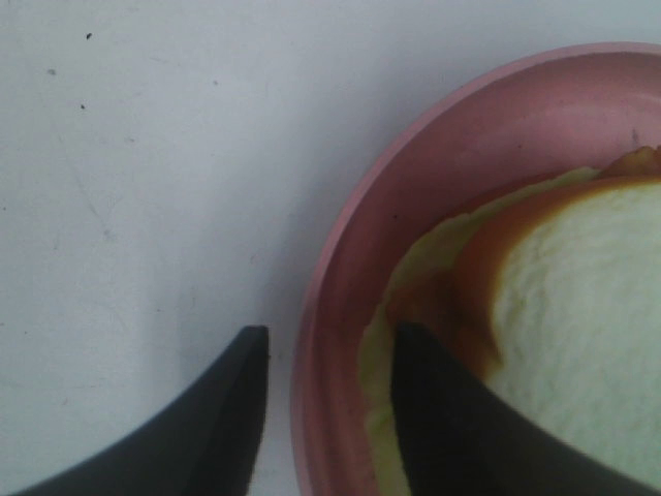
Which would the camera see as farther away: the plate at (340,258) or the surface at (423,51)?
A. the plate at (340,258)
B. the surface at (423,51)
B
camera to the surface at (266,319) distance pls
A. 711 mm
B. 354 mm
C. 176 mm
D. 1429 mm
C
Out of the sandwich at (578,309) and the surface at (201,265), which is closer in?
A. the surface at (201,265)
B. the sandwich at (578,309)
B
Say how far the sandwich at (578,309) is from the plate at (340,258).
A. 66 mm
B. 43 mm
A
